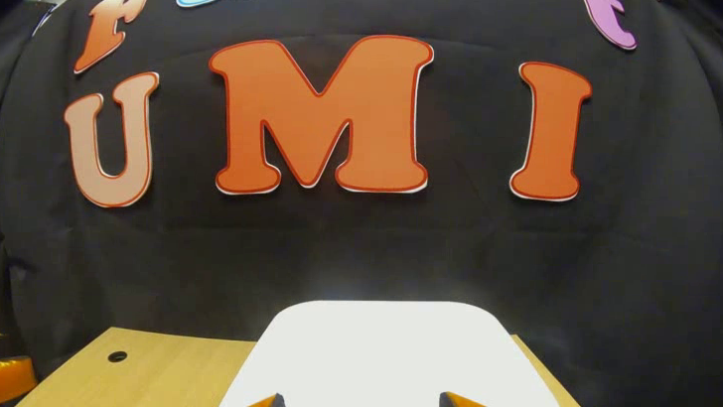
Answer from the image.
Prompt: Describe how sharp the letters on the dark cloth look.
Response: Fairly sharp and clear.

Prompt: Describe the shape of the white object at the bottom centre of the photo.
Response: It looks like a trapezoid with rounded upper corners, narrower at the top.

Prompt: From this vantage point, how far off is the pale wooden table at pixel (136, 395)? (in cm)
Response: About 41.4cm

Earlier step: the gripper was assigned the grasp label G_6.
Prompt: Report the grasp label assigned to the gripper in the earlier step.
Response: The gripper was assigned the grasp label G_6.

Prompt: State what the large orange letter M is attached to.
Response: The letter M is on a black cloth backdrop.

